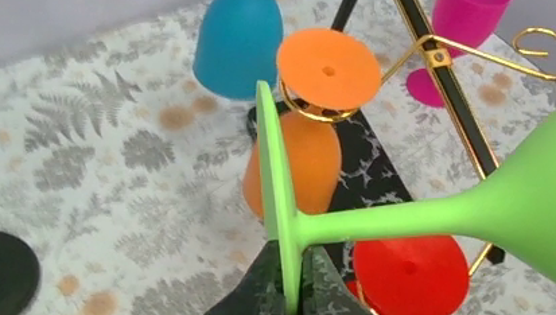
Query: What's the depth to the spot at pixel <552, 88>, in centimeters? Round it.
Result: I'd say 82 cm.
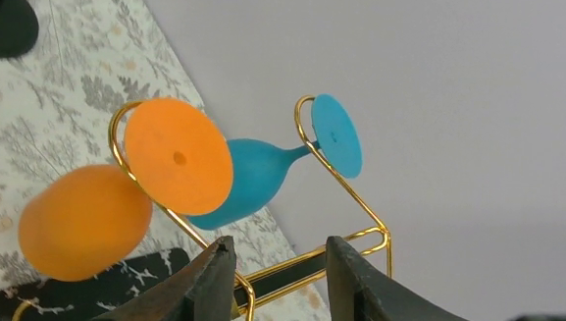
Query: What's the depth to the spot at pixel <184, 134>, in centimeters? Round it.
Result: I'd say 26 cm.
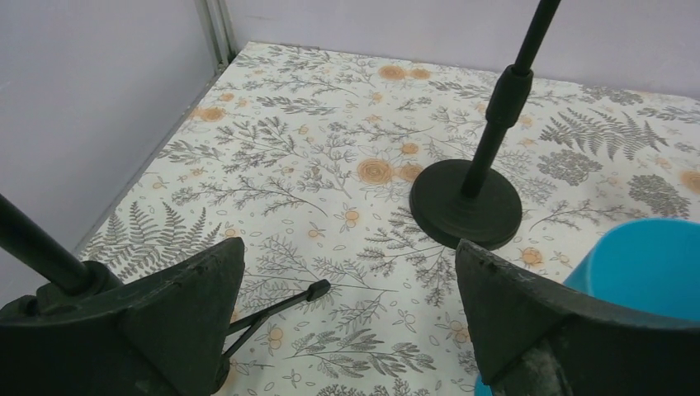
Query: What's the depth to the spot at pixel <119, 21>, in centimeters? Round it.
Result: I'd say 38 cm.
